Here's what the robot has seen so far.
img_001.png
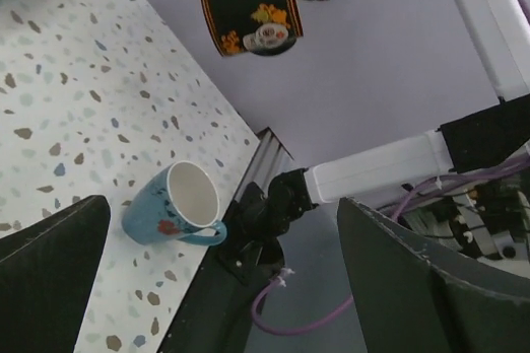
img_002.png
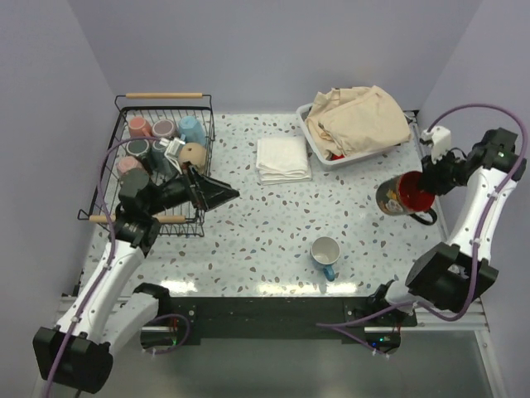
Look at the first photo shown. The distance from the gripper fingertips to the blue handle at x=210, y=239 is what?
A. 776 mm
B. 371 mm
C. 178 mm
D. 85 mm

B.

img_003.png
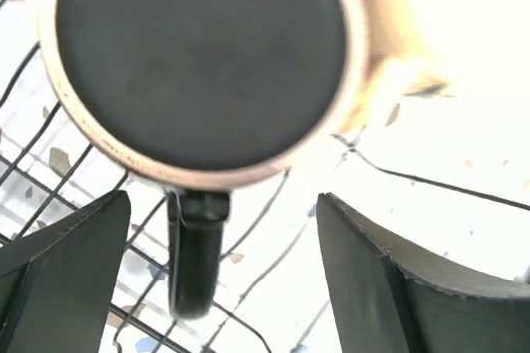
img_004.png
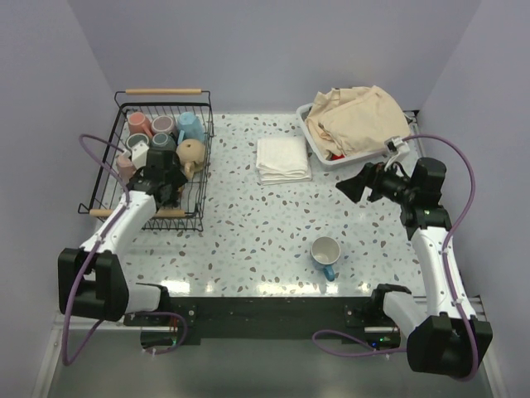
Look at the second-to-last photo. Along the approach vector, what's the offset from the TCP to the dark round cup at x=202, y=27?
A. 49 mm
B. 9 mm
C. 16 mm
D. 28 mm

D.

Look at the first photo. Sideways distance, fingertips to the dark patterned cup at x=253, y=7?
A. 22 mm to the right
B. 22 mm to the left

A.

